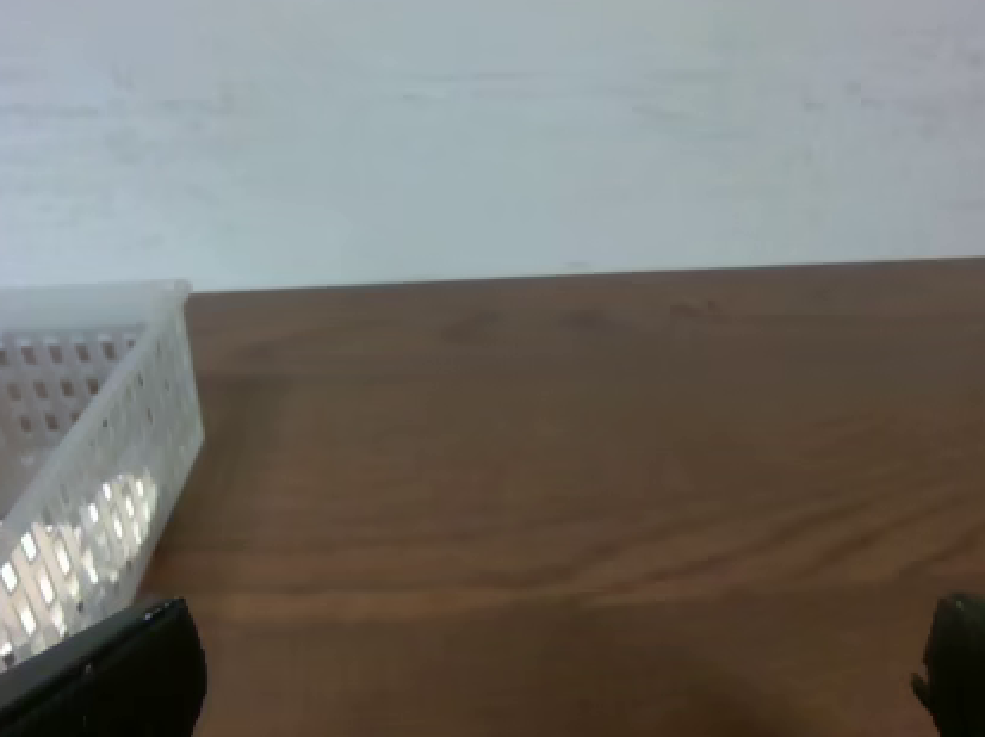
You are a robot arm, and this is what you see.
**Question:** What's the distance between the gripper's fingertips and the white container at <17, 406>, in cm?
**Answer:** 42.9

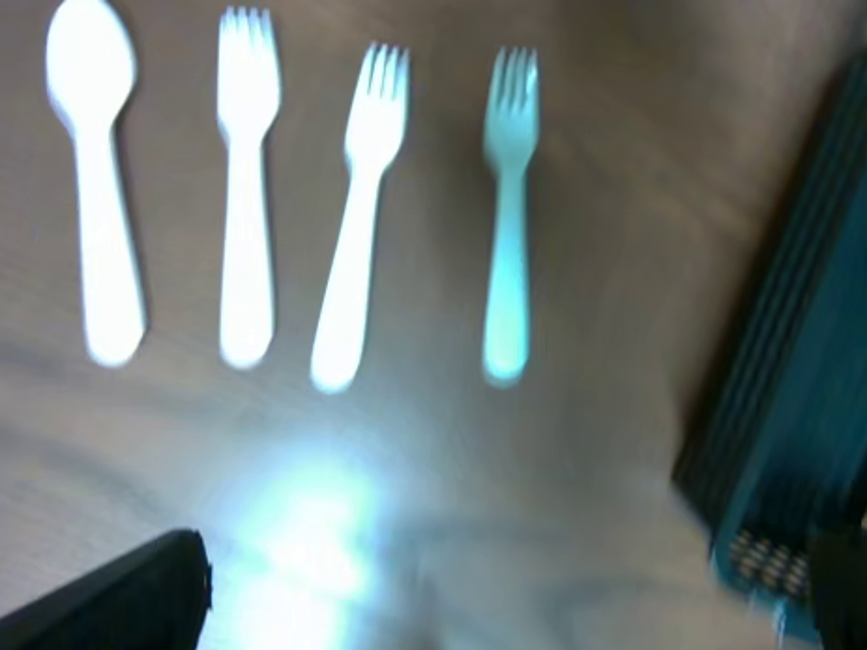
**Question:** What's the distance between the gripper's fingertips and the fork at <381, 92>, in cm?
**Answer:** 26.7

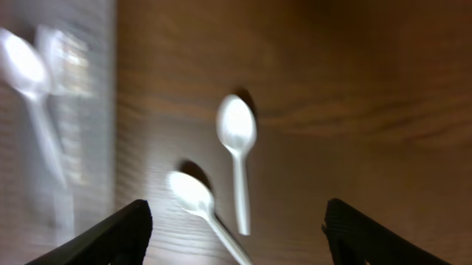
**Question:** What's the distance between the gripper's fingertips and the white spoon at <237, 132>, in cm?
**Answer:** 17.1

